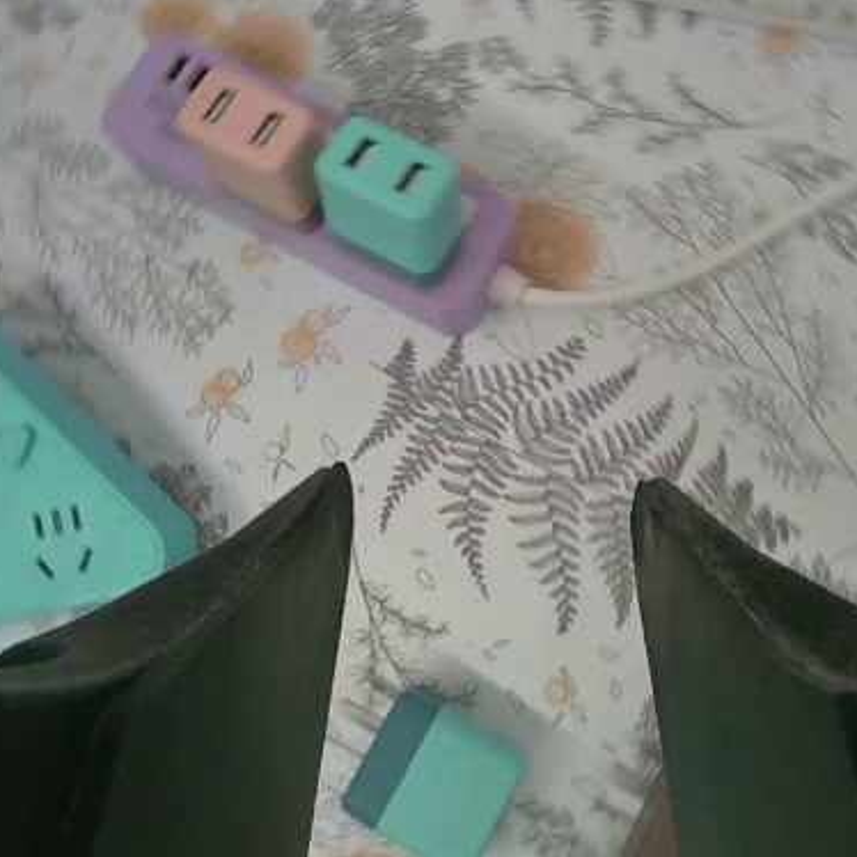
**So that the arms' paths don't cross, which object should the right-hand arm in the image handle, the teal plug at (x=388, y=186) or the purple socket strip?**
The teal plug

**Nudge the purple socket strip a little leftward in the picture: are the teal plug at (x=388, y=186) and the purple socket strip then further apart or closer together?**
Further apart

